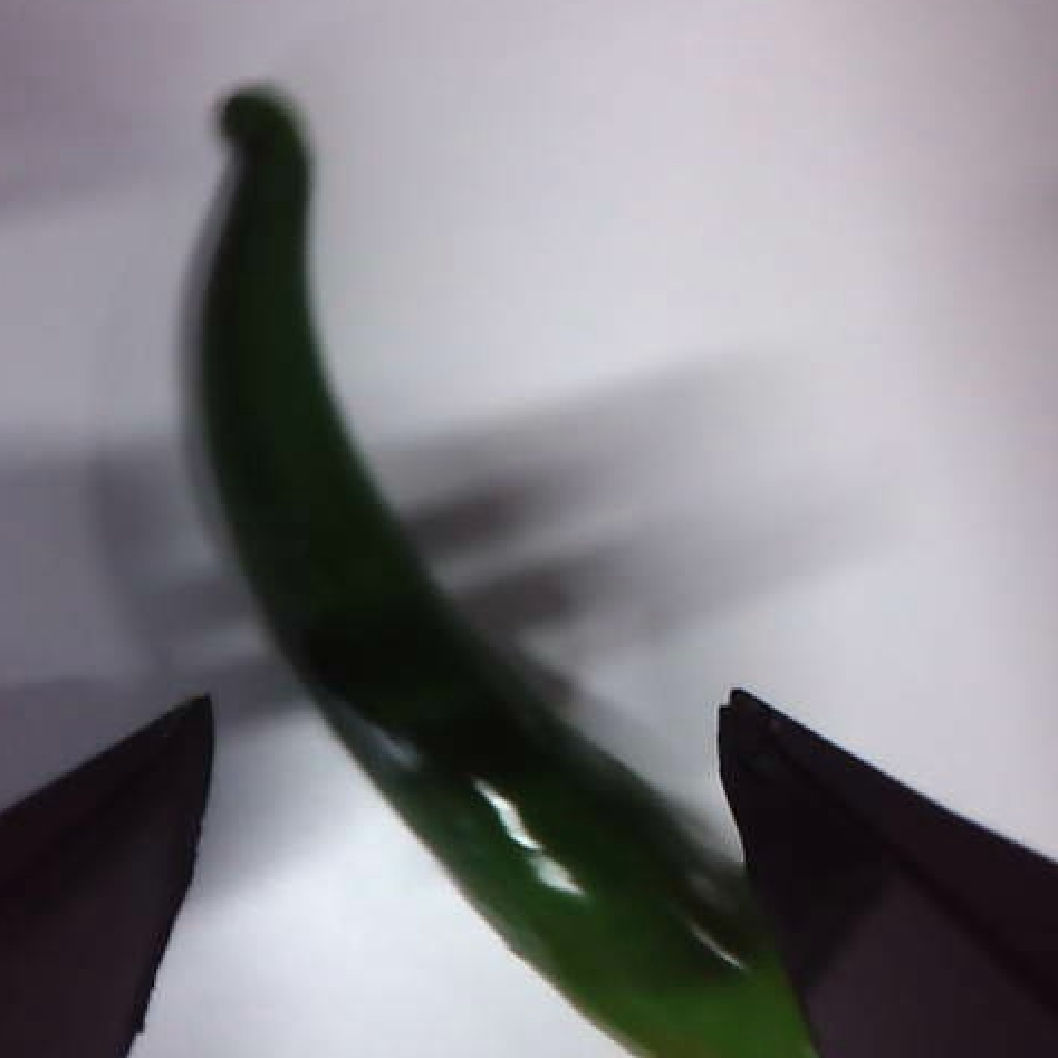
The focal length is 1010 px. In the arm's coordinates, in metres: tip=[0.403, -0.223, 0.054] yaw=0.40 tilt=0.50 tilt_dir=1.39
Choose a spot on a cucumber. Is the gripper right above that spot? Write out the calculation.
Cucumber: pixel (409, 699)
Spot straight below the gripper: (457, 723)
Gap right in the image ≈ -0.006 m
Gap up in the image ≈ 0.003 m
Image right, in the arm's axes = (cos(yaw), sin(yaw)) = (cos(0.40), sin(0.40)) = (0.921, 0.389)
Image up, in the arm's axes = (-sin(yaw), cos(yaw)) = (-0.389, 0.921)
Move = gap right × image right + gap up × image up = -0.006 × (0.921, 0.389) + 0.003 × (-0.389, 0.921) = (-0.007, 0.000) m
Goal = tip + move = (0.403, -0.223) + (-0.007, 0.000) = (0.396, -0.223) m
Distance to move = √((-0.007)² + 0.000²) = 0.007 m
Lined up (within 0.02 m)? 0.007 < 0.02, so yes
